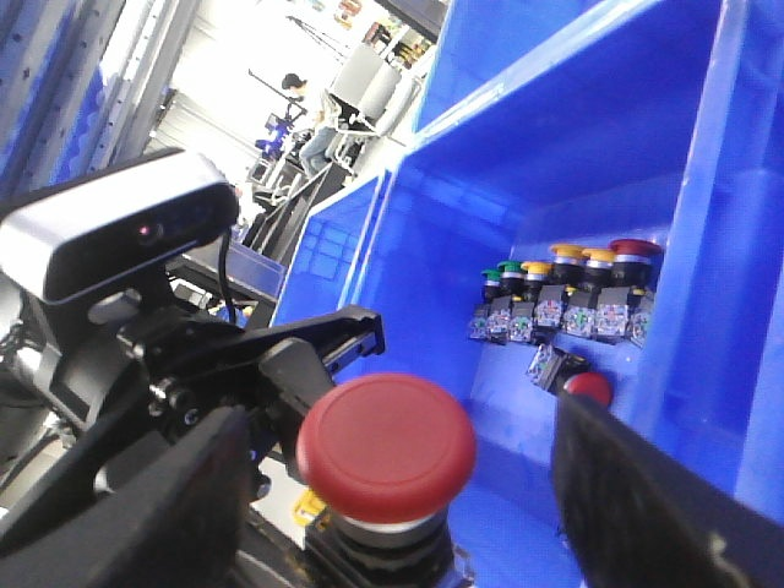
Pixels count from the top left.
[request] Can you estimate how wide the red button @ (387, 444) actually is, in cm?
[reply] approximately 3.7 cm
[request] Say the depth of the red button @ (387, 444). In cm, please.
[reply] approximately 12.4 cm
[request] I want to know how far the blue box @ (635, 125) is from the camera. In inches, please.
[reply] approximately 15.9 in
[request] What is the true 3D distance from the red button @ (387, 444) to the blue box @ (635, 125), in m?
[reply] approximately 0.351 m
